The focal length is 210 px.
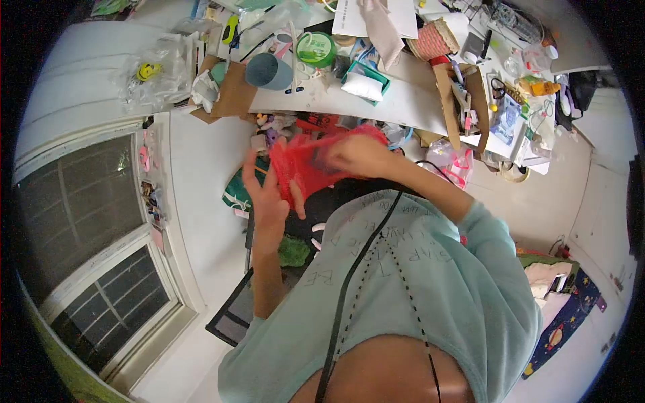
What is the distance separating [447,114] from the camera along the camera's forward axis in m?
0.338

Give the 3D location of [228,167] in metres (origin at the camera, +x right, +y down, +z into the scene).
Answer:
(-0.491, -0.198, 0.937)

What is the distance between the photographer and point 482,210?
0.870 feet

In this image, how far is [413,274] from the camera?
0.205 metres

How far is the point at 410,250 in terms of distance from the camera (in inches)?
9.30

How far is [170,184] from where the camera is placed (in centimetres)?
66.2

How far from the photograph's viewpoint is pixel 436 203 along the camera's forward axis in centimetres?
30.5

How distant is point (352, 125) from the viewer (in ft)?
3.054

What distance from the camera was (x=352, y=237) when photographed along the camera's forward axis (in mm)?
322

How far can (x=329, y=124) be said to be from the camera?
99.4cm

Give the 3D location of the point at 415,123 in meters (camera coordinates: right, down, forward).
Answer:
(0.230, -0.216, 0.470)

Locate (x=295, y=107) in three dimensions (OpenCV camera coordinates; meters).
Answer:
(-0.090, -0.281, 0.528)

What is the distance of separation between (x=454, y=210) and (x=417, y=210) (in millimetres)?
101
